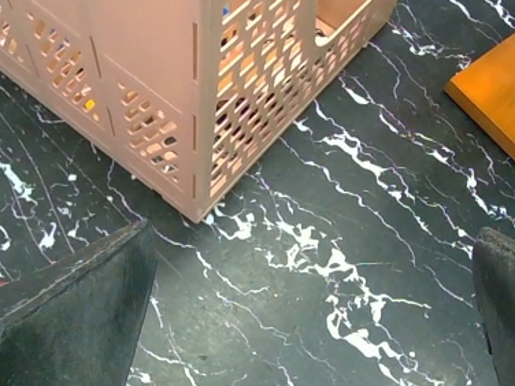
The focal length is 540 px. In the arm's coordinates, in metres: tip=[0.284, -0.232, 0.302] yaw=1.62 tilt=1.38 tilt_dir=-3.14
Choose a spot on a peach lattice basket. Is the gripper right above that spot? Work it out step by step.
Peach lattice basket: at (177, 11)
Where the gripper would land: (227, 382)
Error right in the picture ≈ -0.052 m
Error up in the picture ≈ 0.121 m
Picture right, in the arm's axes = (cos(yaw), sin(yaw)) = (cos(1.62), sin(1.62)) = (-0.049, 0.999)
Picture up, in the arm's axes = (-sin(yaw), cos(yaw)) = (-0.999, -0.049)
Move = error right · picture right + error up · picture up = -0.052 · (-0.049, 0.999) + 0.121 · (-0.999, -0.049) = (-0.118, -0.058) m
Target = tip + move = (0.284, -0.232) + (-0.118, -0.058) = (0.166, -0.290) m
Distance to move = √((-0.118)² + (-0.058)²) = 0.131 m
Lined up (within 0.02 m)? 0.131 ≥ 0.02, so no
